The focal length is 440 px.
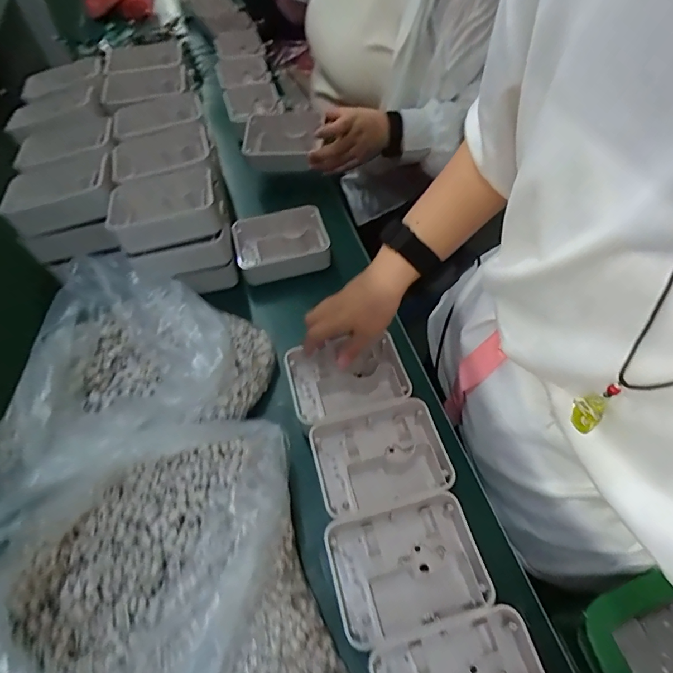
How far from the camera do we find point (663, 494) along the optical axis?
0.212 m

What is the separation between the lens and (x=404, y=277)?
39.9cm

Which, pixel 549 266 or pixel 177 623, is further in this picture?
pixel 177 623

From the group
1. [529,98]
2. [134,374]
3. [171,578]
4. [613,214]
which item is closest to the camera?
[613,214]

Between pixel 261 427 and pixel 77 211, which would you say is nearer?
pixel 261 427

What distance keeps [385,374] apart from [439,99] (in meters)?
0.507

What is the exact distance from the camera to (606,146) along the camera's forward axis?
179 millimetres

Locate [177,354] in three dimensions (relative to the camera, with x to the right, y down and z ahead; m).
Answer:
(-0.170, 0.019, 0.467)

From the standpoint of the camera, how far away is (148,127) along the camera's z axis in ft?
2.034

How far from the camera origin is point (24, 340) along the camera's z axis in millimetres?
879

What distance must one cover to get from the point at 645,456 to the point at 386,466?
0.268m

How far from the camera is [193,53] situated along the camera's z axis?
100.9 centimetres

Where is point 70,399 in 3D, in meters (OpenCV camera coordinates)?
(-0.281, 0.067, 0.460)

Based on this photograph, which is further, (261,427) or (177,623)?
(261,427)

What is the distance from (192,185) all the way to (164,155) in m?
0.087

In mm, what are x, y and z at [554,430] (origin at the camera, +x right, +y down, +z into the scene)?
(159, 69, 319)

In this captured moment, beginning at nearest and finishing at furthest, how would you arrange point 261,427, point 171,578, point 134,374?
point 171,578
point 261,427
point 134,374

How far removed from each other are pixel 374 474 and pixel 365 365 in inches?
5.12

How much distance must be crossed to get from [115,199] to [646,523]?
590 millimetres

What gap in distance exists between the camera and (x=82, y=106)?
0.641m

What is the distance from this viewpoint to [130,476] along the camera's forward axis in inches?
15.59

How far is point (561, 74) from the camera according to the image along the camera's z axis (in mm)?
193

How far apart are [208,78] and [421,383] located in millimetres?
848
